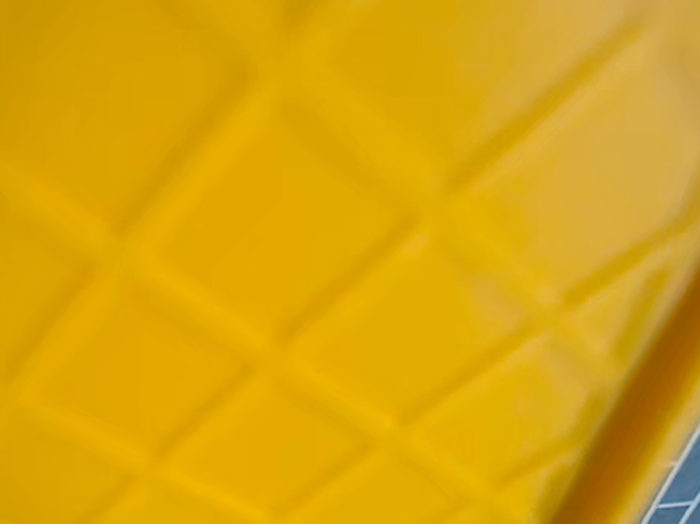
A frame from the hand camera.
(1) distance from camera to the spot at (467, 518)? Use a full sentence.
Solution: The distance between the lens and the spot at (467, 518) is 0.06 metres.
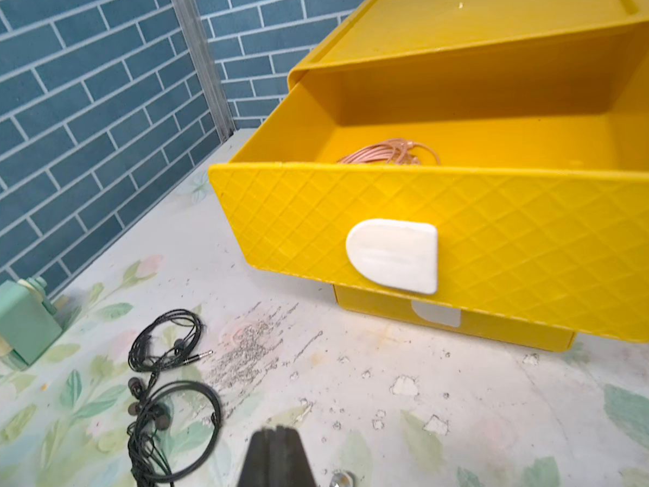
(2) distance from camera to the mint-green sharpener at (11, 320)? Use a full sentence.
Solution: The distance between the lens and the mint-green sharpener at (11, 320) is 0.36 metres.
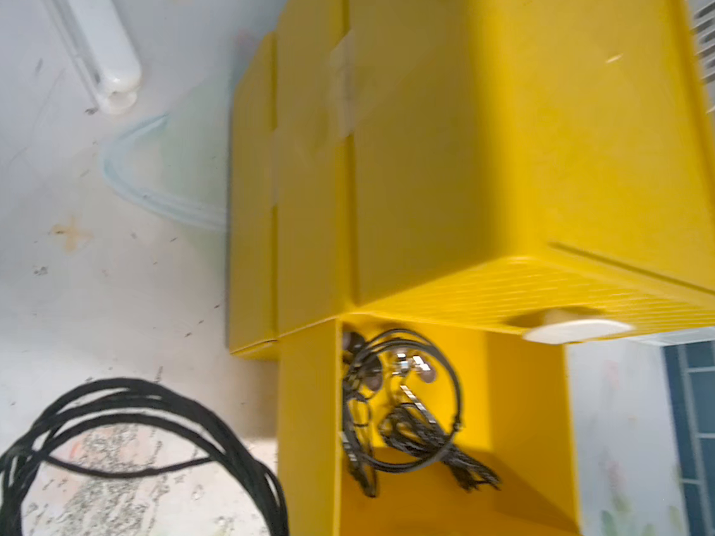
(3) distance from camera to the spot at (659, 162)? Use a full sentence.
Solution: The distance between the lens and the spot at (659, 162) is 0.22 metres.
